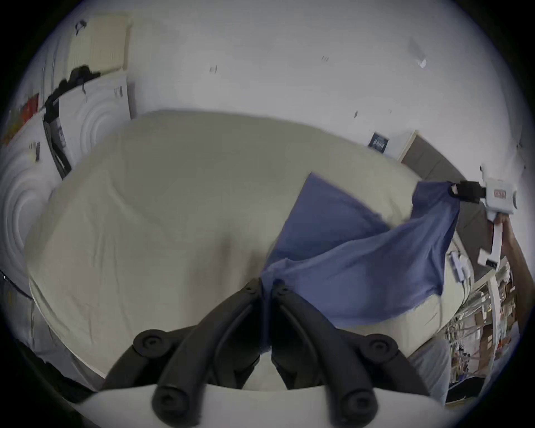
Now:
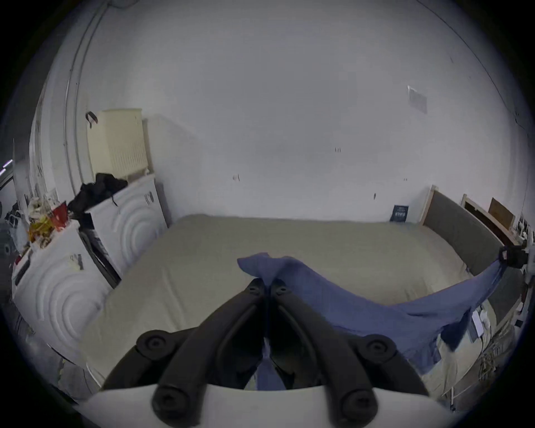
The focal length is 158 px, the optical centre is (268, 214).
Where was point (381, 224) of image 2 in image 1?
[360, 147]
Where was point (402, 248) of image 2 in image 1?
[382, 166]
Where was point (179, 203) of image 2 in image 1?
[148, 100]
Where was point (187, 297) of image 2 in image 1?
[134, 159]
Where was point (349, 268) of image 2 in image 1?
[326, 155]
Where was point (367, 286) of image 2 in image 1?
[347, 174]
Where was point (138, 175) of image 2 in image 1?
[112, 70]
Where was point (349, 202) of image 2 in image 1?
[330, 113]
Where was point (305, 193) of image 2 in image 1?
[285, 93]
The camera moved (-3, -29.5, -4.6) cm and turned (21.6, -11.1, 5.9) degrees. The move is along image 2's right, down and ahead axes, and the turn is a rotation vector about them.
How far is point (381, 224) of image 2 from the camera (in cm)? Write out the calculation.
Same point in image 1: (360, 147)
Lens distortion: too large to triangulate
Estimated depth ~ 97.8 cm
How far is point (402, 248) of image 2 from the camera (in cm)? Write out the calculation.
Same point in image 1: (382, 166)
Lens distortion: too large to triangulate
Estimated depth ~ 71.5 cm
